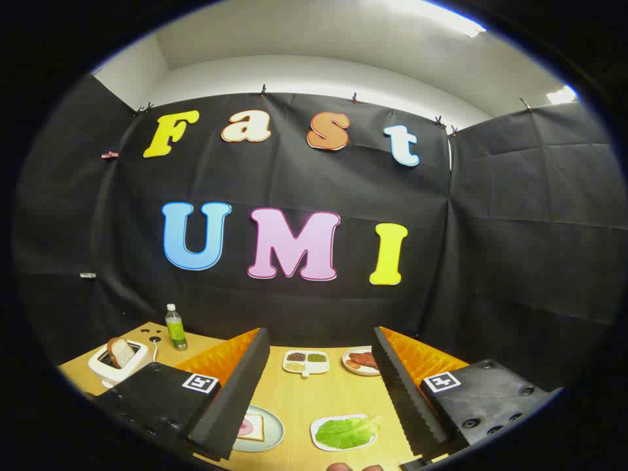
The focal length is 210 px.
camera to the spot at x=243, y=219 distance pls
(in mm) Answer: Approximately 846 millimeters.
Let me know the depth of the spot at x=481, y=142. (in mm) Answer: Approximately 811 millimeters.
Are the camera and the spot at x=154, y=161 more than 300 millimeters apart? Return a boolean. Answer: True
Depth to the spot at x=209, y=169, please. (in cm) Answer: Approximately 83.7 centimeters.
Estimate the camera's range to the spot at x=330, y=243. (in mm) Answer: Approximately 881 millimeters.
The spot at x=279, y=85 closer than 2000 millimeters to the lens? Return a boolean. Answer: True
